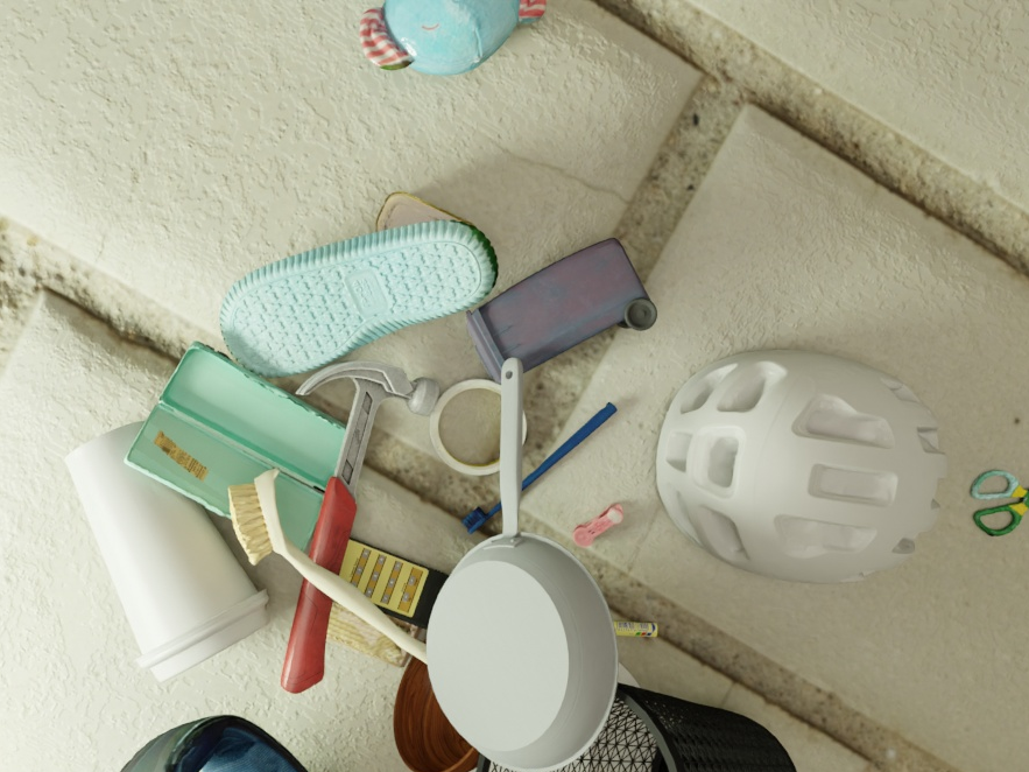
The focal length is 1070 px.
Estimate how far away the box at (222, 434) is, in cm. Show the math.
Edge pixels: (149, 412), (320, 508)
Physical span across the line of sight ~ 18.3 cm
Span in pixels = sqrt((320 - 149)**2 + (508 - 412)**2) = 196 px
Distance = focal length * physical span / span in pixels = 1070 * 18.3 / 196 = 99.9 cm
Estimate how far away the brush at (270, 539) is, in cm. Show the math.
Edge pixels: (259, 475), (421, 661)
Physical span across the line of sight ~ 22.2 cm
Span in pixels = sqrt((421 - 259)**2 + (661 - 475)**2) = 247 px
Distance = focal length * physical span / span in pixels = 1070 * 22.2 / 247 = 96.2 cm
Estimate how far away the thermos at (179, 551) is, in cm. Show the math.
Edge pixels: (101, 434), (212, 657)
Physical span across the line of sight ~ 23.1 cm
Span in pixels = sqrt((212 - 101)**2 + (657 - 434)**2) = 249 px
Distance = focal length * physical span / span in pixels = 1070 * 23.1 / 249 = 99.3 cm
